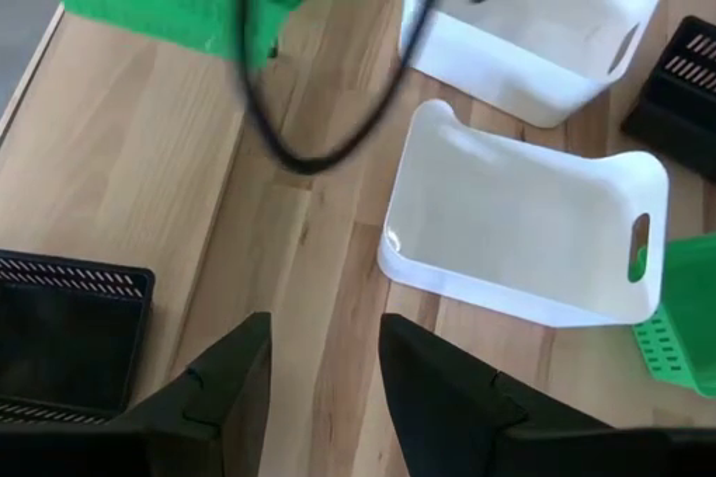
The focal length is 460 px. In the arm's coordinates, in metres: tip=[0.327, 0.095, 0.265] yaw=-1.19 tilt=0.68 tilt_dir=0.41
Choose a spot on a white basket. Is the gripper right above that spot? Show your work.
White basket: at (531, 55)
Spot straight below the gripper: (314, 389)
Offset right in the image ≈ 0.184 m
Offset up in the image ≈ 0.263 m
Image right, in the arm's axes = (cos(yaw), sin(yaw)) = (cos(-1.19), sin(-1.19)) = (0.372, -0.928)
Image up, in the arm's axes = (-sin(yaw), cos(yaw)) = (0.928, 0.372)
Move = offset right × image right + offset up × image up = 0.184 × (0.372, -0.928) + 0.263 × (0.928, 0.372) = (0.313, -0.073) m
Goal = tip + move = (0.327, 0.095) + (0.313, -0.073) = (0.640, 0.022) m
Distance to move = √(0.313² + (-0.073)²) = 0.321 m
Lined up (within 0.02 m)? 0.321 ≥ 0.02, so no
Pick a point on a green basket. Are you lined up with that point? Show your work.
Green basket: at (702, 341)
Spot straight below the gripper: (314, 389)
Offset right in the image ≈ 0.328 m
Offset up in the image ≈ 0.037 m
Image right, in the arm's axes = (cos(yaw), sin(yaw)) = (cos(-1.19), sin(-1.19)) = (0.372, -0.928)
Image up, in the arm's axes = (-sin(yaw), cos(yaw)) = (0.928, 0.372)
Move = offset right × image right + offset up × image up = 0.328 × (0.372, -0.928) + 0.037 × (0.928, 0.372) = (0.156, -0.291) m
Goal = tip + move = (0.327, 0.095) + (0.156, -0.291) = (0.483, -0.196) m
Distance to move = √(0.156² + (-0.291)²) = 0.330 m
Lined up (within 0.02 m)? 0.330 ≥ 0.02, so no
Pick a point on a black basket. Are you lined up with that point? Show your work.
Black basket: at (25, 328)
Spot straight below the gripper: (314, 389)
Offset right in the image ≈ -0.228 m
Offset up in the image ≈ 0.045 m
Image right, in the arm's axes = (cos(yaw), sin(yaw)) = (cos(-1.19), sin(-1.19)) = (0.372, -0.928)
Image up, in the arm's axes = (-sin(yaw), cos(yaw)) = (0.928, 0.372)
Move = offset right × image right + offset up × image up = -0.228 × (0.372, -0.928) + 0.045 × (0.928, 0.372) = (-0.043, 0.228) m
Goal = tip + move = (0.327, 0.095) + (-0.043, 0.228) = (0.284, 0.323) m
Distance to move = √((-0.043)² + 0.228²) = 0.232 m
Lined up (within 0.02 m)? 0.232 ≥ 0.02, so no
